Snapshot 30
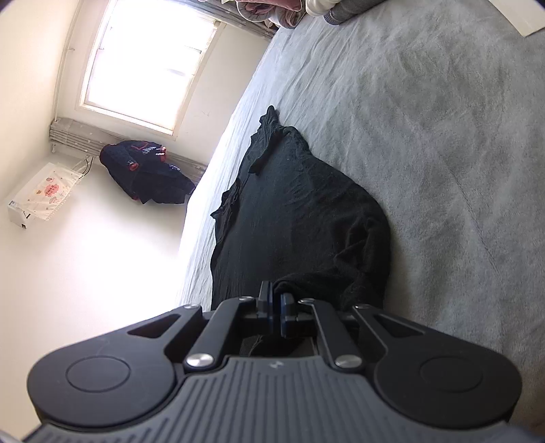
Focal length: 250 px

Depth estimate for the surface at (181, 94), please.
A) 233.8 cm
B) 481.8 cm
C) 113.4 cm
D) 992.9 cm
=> A) 233.8 cm
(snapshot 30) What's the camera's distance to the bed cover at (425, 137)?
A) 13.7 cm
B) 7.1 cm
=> A) 13.7 cm
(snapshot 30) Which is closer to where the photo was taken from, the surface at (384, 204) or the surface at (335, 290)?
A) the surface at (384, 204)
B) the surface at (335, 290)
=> B) the surface at (335, 290)
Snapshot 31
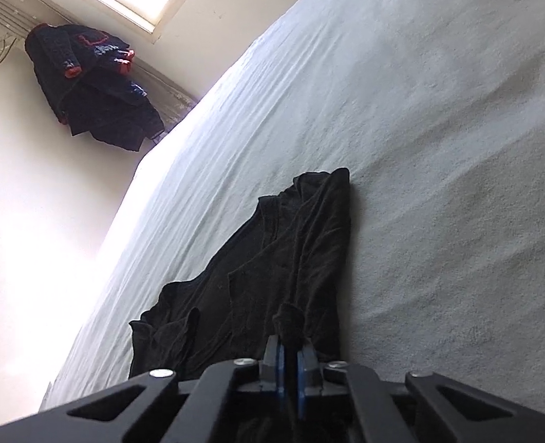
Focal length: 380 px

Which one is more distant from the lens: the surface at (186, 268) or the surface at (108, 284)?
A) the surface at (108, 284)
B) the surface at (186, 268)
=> A) the surface at (108, 284)
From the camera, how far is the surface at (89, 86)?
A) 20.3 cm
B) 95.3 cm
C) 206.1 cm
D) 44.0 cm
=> C) 206.1 cm
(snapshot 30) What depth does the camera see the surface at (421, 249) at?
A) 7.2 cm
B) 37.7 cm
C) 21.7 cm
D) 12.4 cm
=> D) 12.4 cm
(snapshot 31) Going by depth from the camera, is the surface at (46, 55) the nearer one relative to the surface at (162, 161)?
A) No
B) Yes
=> A) No
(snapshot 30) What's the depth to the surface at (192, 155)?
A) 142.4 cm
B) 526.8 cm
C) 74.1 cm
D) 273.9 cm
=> D) 273.9 cm
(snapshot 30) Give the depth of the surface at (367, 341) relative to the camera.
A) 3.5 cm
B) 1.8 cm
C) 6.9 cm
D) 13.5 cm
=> C) 6.9 cm
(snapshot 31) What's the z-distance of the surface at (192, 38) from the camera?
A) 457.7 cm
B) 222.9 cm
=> B) 222.9 cm
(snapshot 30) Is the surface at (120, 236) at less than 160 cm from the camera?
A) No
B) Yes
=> A) No
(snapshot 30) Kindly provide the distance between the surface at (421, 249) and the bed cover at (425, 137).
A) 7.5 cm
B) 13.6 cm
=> A) 7.5 cm
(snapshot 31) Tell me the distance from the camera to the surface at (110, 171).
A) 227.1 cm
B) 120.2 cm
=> A) 227.1 cm
